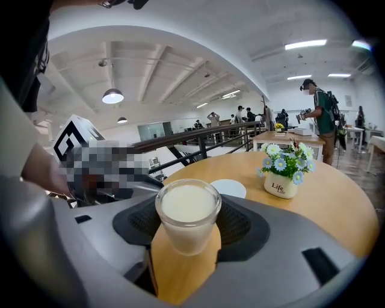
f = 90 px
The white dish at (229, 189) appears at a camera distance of 1 foot.
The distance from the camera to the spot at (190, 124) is 21 feet.
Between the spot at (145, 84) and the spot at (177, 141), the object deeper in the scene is the spot at (145, 84).
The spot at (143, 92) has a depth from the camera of 13 feet.
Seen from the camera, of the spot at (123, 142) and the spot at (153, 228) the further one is the spot at (123, 142).
